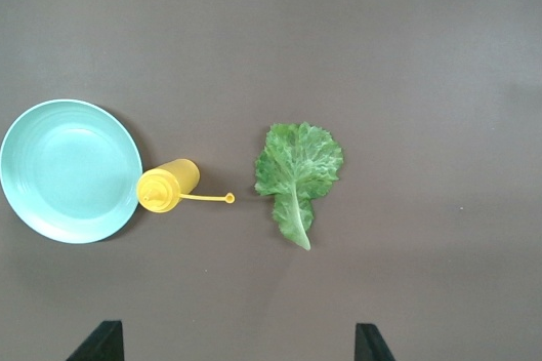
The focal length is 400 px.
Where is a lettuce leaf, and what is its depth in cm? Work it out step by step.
Position in the image: (299, 163)
Endpoints: (276, 220), (315, 126)
Apparent size = √((315 − 276)² + (220 − 126)²) = 102 px
Real size ≈ 13.9 cm
Distance = focal length × real size / apparent size = 400 × 13.9 / 102 = 54.5 cm
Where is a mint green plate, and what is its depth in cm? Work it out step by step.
Position in the image: (72, 170)
Endpoints: (70, 99), (70, 242)
Apparent size = 242 − 99 = 143 px
Real size ≈ 19.8 cm
Distance = focal length × real size / apparent size = 400 × 19.8 / 143 = 55.4 cm
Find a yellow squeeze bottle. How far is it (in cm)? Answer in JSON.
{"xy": [167, 184], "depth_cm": 41.4}
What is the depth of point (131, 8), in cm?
52.5
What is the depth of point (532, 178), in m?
0.556
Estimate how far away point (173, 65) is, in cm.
53.7
